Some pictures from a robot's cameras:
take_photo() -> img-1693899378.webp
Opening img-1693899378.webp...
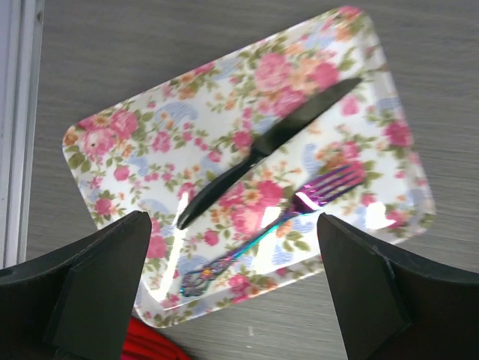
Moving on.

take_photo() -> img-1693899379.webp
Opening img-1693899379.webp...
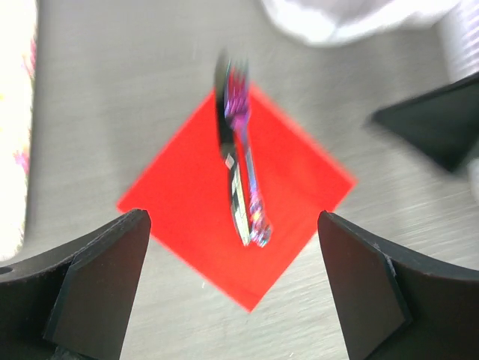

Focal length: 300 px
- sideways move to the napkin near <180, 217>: left: 2.6 inches
